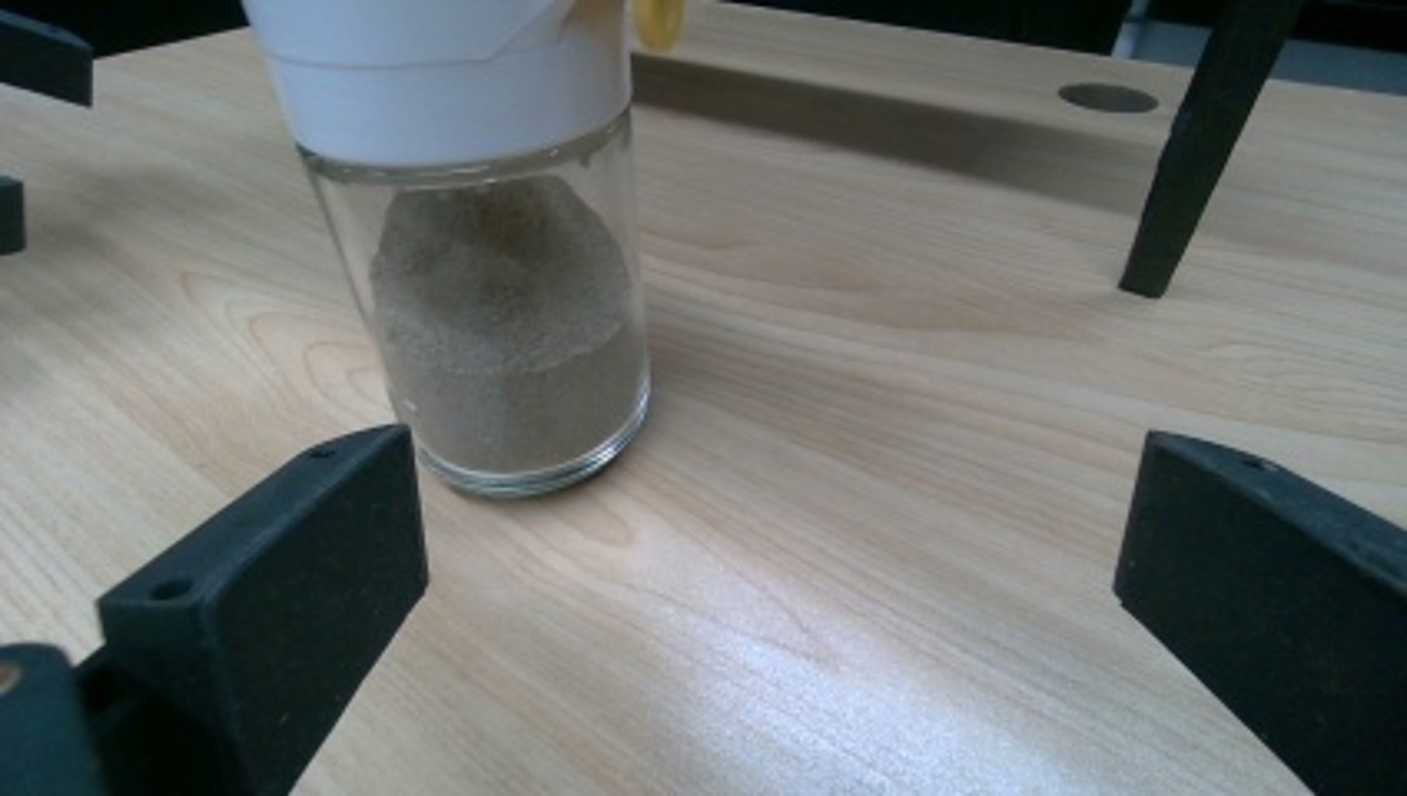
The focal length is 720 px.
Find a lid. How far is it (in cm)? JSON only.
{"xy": [416, 81], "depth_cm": 10.4}
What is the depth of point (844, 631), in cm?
13.9
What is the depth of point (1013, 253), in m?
0.255
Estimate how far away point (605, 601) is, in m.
0.144
